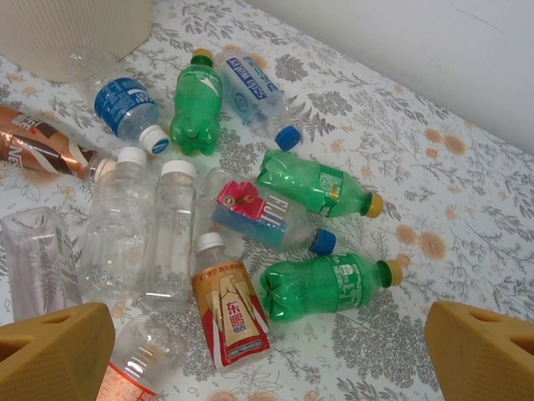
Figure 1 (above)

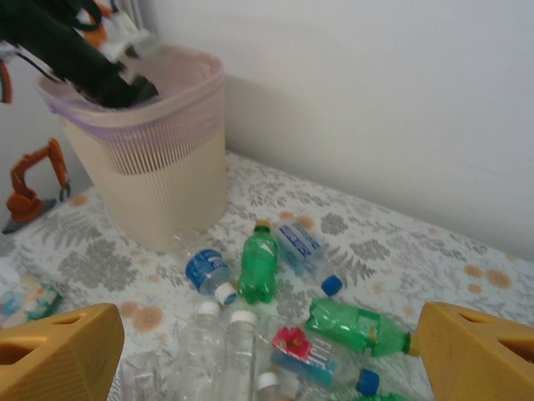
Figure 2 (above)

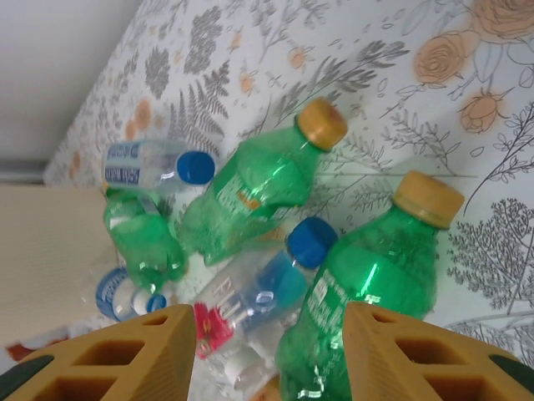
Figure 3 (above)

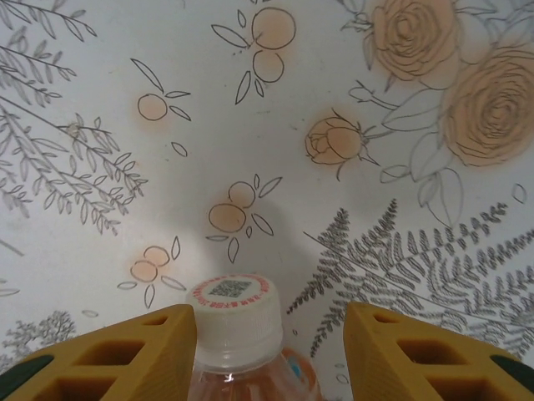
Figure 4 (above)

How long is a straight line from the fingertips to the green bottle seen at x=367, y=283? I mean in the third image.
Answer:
~3.3 inches
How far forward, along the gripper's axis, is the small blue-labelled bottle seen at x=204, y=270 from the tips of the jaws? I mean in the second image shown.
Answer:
~13.7 inches
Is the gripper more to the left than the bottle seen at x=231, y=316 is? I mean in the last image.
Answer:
no
